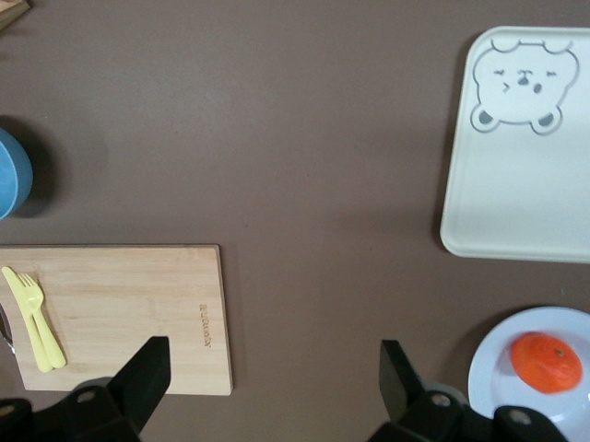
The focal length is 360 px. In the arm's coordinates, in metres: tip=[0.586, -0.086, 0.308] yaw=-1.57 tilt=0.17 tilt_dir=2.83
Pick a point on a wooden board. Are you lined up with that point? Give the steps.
Wooden board: at (120, 304)
Going straight down, the gripper lands at: (302, 213)
Gap right in the image ≈ -0.260 m
Gap up in the image ≈ -0.128 m
Image right, in the arm's axes = (cos(yaw), sin(yaw)) = (cos(-1.57), sin(-1.57)) = (0.001, -1.000)
Image up, in the arm's axes = (-sin(yaw), cos(yaw)) = (1.000, 0.001)
Move = gap right × image right + gap up × image up = -0.260 × (0.001, -1.000) + (-0.128) × (1.000, 0.001) = (-0.128, 0.260) m
New position = tip + move = (0.586, -0.086) + (-0.128, 0.260) = (0.458, 0.174) m
Distance to move = √((-0.128)² + 0.260²) = 0.290 m
Lined up (within 0.02 m)? 0.290 ≥ 0.02, so no
